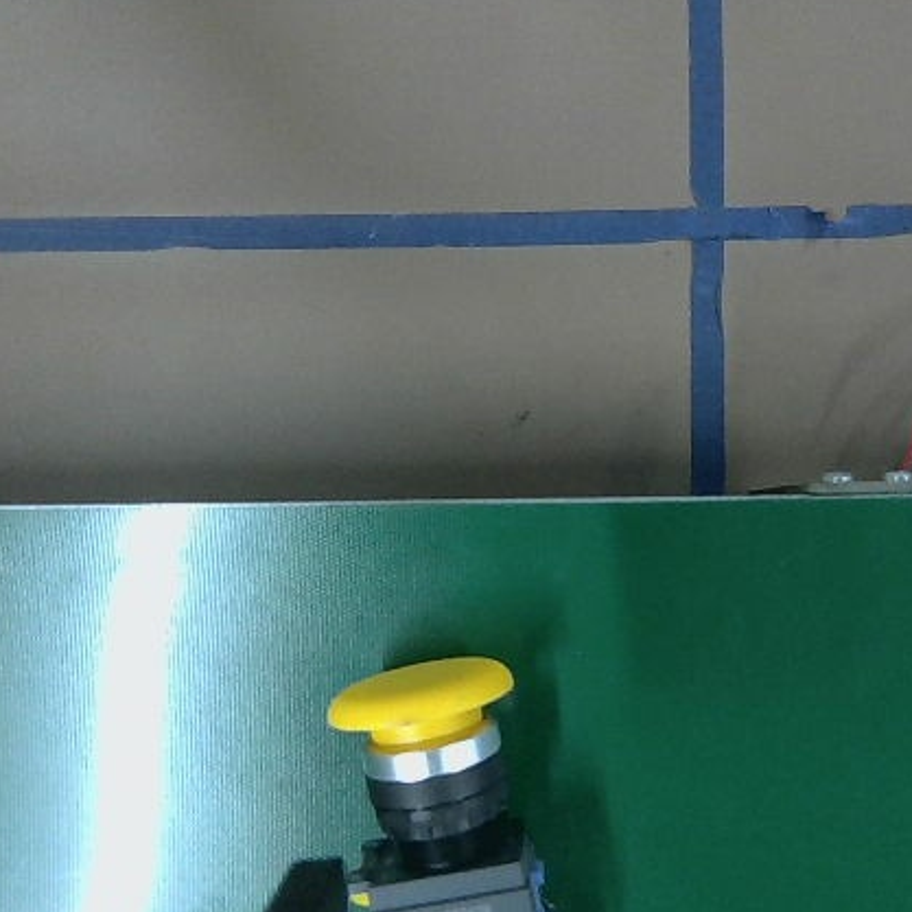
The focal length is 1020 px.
- What move in the plane normal to the approach direction makes the tool tip face the yellow cap at (418, 707) head-on, in centimetres? Positive means right and up.
= (-4.4, +1.2)
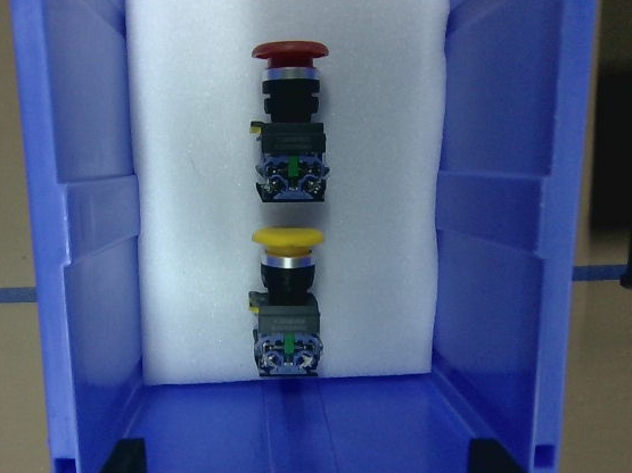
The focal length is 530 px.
- What move in the plane normal to the approach direction makes the tool tip face the yellow cap at (284, 241) head-on, in centimetres? Use signs: + is right and up.
= (-0.7, +5.5)
